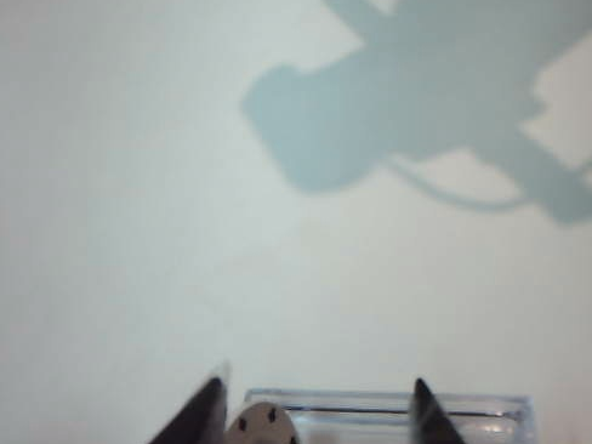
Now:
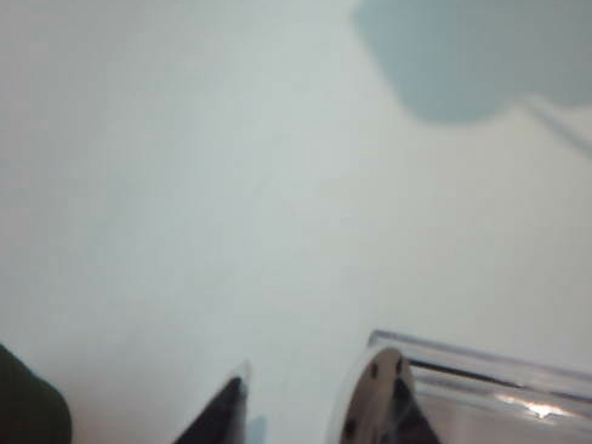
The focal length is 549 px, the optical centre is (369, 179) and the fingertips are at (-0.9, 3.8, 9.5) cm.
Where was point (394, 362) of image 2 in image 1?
[265, 414]
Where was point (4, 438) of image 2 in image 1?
out of view
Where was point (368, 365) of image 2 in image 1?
[236, 420]
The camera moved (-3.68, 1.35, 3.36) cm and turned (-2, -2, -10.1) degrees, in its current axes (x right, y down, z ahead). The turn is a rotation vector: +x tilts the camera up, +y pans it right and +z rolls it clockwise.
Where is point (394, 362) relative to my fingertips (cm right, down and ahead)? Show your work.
In image 1: (265, 414)
Lens distortion: small
Without the rotation = (265, 414) rotated by (2, 2, 10.1) degrees = (249, 371)
Disparity in x = 249 − 394 = -145 px
Pixels from centre = 249 − 369 = -120 px
Depth = (focal length × move right − pixels from centre × move ahead) / disparity = (549 × (-3.68) − (-120) × 3.36) / (-145) = (-2020.32 − (-403.2)) / (-145) = -1617.12 / (-145) = 11.2 cm
Right of the camera = (x − centre x) × depth / focal length = (394 − 369) × 11.2 / 549 = 0.5 cm
Down from the camera = (y − centre y) × depth / focal length = (362 − 179) × 11.2 / 549 = 3.7 cm
From the fingertips = (right, down, depth) − fingertips = (0.5, 3.7, 11.2) − (-0.9, 3.8, 9.5) = (1.4, -0.1, 1.7) cm
Would the fingertips close on that exact spot? no
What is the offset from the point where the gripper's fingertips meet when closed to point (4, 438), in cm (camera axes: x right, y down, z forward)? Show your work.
In image 1: out of view, so can't triangulate
Estimated depth ≈ 11.0 cm
Right of the camera = (x − centre x) × depth / focal length = (4 − 369) × 11.0 / 549 = -7.3 cm
Down from the camera = (y − centre y) × depth / focal length = (438 − 179) × 11.0 / 549 = 5.2 cm
From the fingertips = (right, down, depth) − fingertips = (-7.3, 5.2, 11.0) − (-0.9, 3.8, 9.5) = (-6.4, 1.4, 1.5) cm
Would the fingertips close on that exact spot? no
